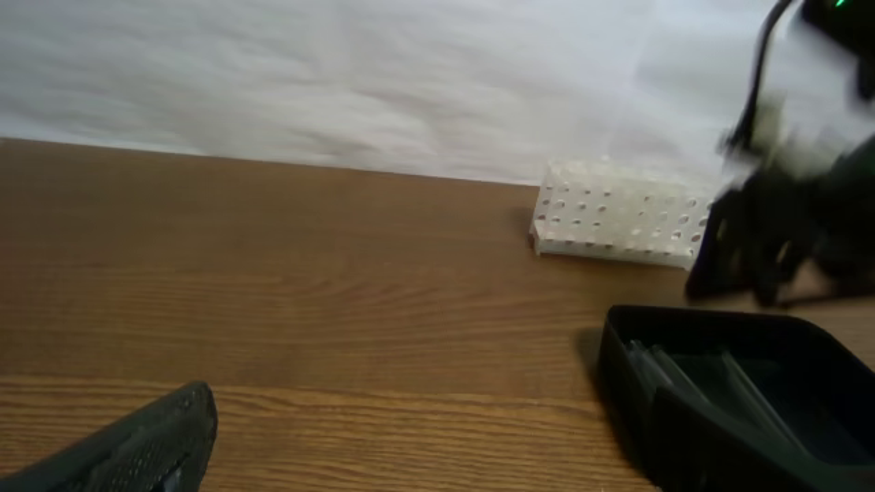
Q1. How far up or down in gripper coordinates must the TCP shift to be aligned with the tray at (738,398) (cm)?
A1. 17.6 cm down

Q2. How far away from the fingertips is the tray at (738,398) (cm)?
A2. 34.2 cm

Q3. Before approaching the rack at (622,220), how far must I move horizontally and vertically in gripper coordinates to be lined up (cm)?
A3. 19.5 cm to the right and 10.8 cm down

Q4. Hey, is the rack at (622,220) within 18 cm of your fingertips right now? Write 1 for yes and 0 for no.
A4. 0

